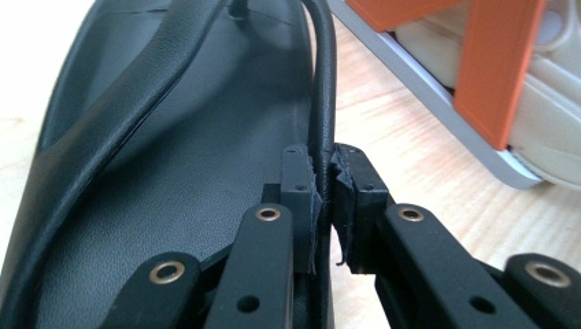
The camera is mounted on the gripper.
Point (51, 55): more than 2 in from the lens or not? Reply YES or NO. YES
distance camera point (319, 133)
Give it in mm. 109 mm
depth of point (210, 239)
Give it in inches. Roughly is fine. 4 in
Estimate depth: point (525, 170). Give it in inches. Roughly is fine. 7 in
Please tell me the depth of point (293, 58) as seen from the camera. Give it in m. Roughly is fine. 0.19 m
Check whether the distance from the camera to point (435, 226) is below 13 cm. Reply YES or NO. YES
